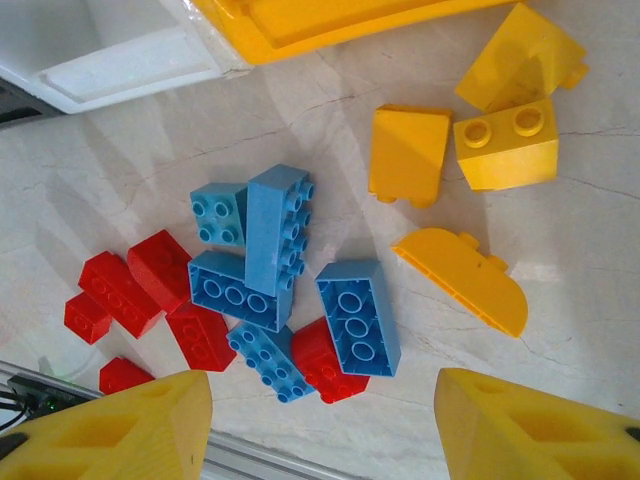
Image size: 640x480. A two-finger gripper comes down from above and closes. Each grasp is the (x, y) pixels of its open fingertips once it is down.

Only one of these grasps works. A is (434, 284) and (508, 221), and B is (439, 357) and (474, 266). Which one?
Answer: A

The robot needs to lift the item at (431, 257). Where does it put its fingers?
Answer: [[422, 291], [525, 211]]

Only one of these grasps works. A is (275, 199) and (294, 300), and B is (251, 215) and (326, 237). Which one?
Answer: B

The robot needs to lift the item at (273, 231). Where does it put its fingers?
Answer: [[237, 235], [337, 271]]

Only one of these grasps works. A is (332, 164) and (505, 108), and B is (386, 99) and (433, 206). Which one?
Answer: A

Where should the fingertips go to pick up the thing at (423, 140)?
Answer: [[354, 148], [472, 162]]

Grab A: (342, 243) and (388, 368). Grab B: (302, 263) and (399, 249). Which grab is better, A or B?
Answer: A

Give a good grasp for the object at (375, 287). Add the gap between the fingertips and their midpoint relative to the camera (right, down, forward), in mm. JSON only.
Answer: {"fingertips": [[320, 309], [414, 301]], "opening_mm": 58, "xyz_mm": [28, 36, 224]}

